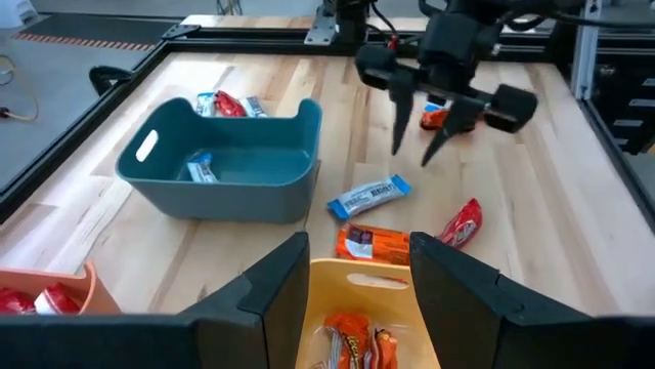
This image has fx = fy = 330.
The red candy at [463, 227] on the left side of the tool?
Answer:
no
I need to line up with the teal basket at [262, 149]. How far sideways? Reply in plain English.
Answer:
Maybe 101 mm left.
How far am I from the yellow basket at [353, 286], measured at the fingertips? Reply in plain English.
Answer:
About 164 mm.
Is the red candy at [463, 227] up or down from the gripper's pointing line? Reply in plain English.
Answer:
Move the gripper down.
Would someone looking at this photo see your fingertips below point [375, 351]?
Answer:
No.
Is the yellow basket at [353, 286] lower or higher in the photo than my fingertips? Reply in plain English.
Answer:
In the photo, the yellow basket at [353, 286] appears lower than the fingertips.
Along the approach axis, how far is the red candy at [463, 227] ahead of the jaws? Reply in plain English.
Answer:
202 mm ahead.
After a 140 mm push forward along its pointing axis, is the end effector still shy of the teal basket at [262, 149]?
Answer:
yes
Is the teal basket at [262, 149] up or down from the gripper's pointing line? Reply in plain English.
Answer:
Shift down.
